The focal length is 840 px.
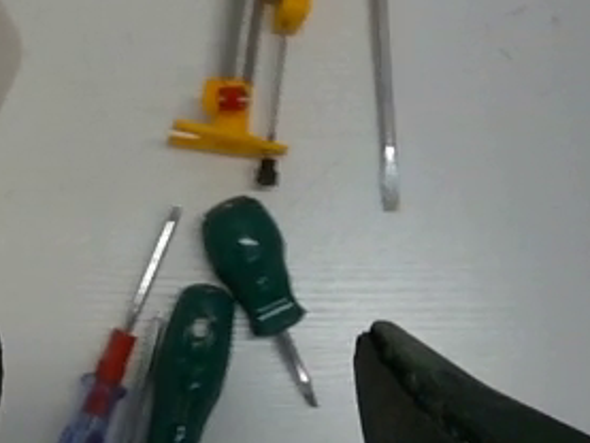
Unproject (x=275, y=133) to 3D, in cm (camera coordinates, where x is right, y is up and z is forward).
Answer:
(-1.0, 4.1, 39.3)

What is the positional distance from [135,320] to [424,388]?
0.899 feet

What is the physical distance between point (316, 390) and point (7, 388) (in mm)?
137

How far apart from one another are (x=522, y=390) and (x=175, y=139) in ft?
0.627

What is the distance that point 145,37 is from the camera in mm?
393

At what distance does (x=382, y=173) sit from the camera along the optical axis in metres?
0.394

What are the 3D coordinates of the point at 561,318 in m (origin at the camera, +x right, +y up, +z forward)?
(0.118, -0.043, 0.394)

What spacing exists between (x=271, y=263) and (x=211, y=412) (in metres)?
0.068

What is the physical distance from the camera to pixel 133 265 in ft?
1.230

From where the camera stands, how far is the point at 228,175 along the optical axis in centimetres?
38.7

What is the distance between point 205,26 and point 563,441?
334 mm

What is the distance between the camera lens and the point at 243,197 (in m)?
0.364

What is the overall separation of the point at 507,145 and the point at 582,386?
0.371 ft

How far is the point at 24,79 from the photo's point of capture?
0.383 m

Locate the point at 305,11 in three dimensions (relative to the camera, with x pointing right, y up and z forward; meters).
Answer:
(0.004, 0.095, 0.379)

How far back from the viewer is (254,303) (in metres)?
0.357

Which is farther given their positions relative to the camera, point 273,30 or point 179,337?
point 273,30

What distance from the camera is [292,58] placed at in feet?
1.313

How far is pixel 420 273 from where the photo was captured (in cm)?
39.0
